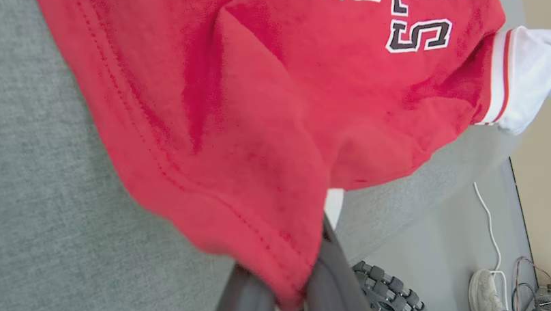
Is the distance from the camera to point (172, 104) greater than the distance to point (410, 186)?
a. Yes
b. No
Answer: b
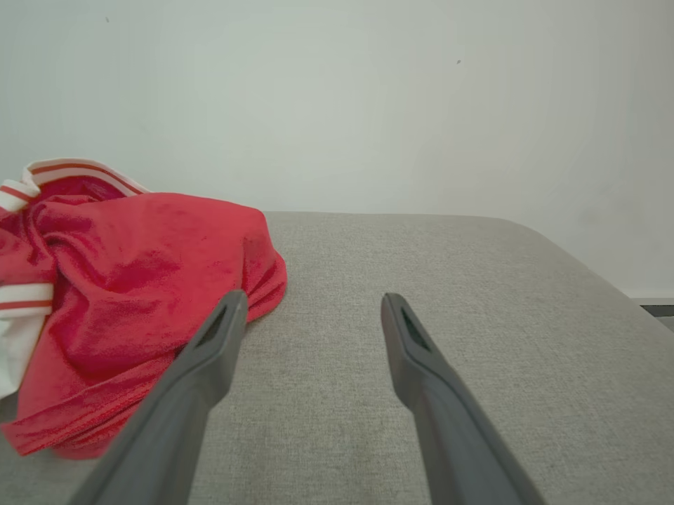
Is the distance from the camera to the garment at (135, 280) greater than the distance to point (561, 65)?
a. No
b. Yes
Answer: a
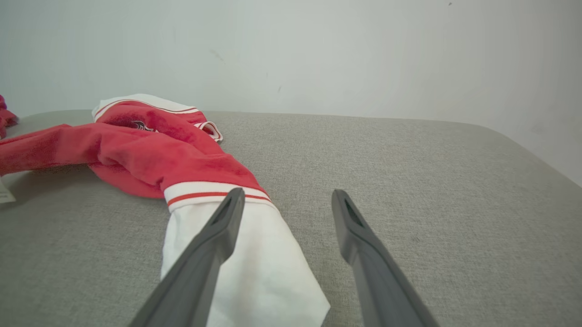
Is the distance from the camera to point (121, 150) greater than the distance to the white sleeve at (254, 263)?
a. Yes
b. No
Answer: a
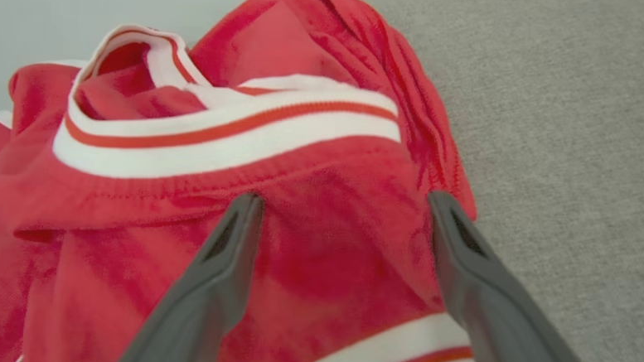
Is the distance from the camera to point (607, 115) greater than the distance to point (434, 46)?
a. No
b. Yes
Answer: a
